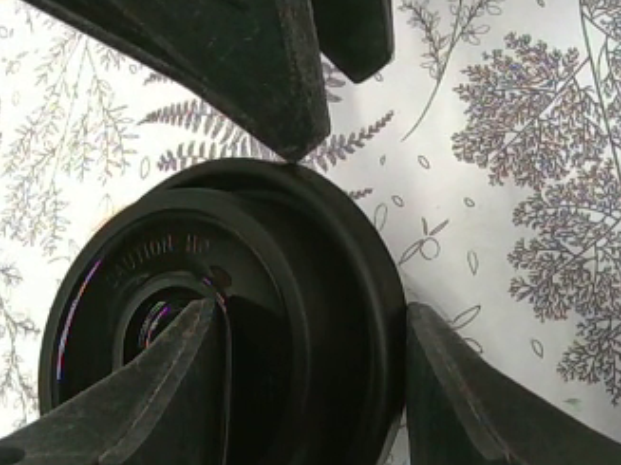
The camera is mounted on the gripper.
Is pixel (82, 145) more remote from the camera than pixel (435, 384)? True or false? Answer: True.
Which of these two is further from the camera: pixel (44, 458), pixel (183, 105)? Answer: Pixel (183, 105).
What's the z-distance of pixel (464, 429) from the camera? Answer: Roughly 8.5 centimetres.
